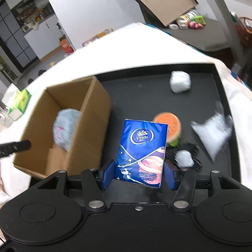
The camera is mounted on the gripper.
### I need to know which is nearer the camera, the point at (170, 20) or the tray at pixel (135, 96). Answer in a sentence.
Of the two, the point at (170, 20) and the tray at pixel (135, 96), the one nearest the camera is the tray at pixel (135, 96).

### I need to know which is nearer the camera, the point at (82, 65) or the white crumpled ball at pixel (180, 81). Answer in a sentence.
Of the two, the point at (82, 65) and the white crumpled ball at pixel (180, 81), the one nearest the camera is the white crumpled ball at pixel (180, 81).

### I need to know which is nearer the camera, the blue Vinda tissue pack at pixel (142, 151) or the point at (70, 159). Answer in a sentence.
Of the two, the blue Vinda tissue pack at pixel (142, 151) and the point at (70, 159), the one nearest the camera is the blue Vinda tissue pack at pixel (142, 151).

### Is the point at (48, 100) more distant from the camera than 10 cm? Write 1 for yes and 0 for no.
1

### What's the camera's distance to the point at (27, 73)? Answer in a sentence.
The distance between the lens and the point at (27, 73) is 93.0 in.

